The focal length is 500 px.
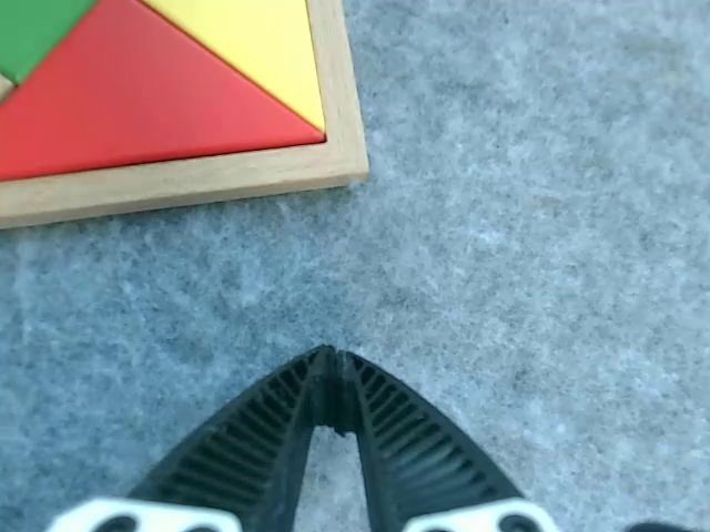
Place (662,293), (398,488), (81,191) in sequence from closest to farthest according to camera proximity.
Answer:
1. (398,488)
2. (81,191)
3. (662,293)

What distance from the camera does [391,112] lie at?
142 millimetres

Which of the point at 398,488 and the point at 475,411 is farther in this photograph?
the point at 475,411

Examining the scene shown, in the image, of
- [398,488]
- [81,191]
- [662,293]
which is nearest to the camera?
[398,488]

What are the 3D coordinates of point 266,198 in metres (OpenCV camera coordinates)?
(-0.027, -0.018, 0.135)

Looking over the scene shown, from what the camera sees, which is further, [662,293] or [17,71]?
[662,293]

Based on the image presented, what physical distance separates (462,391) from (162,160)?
0.097 metres

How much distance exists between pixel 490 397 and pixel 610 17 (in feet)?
0.397

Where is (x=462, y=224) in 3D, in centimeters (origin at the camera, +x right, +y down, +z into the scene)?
(2.7, -1.2, 14.0)

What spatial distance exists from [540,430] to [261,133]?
0.352 feet

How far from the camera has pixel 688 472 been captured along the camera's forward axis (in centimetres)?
13.7

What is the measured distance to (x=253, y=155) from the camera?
0.417 feet

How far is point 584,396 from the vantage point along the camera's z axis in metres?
0.137

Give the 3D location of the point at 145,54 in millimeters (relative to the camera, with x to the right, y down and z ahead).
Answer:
(-56, -53, 126)

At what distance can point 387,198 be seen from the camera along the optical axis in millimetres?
139

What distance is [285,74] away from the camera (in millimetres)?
130

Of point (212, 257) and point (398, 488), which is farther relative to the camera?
point (212, 257)

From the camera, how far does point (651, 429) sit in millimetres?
138

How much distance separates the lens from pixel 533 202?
0.143 m

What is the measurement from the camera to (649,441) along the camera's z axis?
13.7cm

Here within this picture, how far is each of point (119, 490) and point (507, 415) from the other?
9.9 centimetres

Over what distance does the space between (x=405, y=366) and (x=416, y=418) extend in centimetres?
3.4

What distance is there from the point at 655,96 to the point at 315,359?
0.421 feet
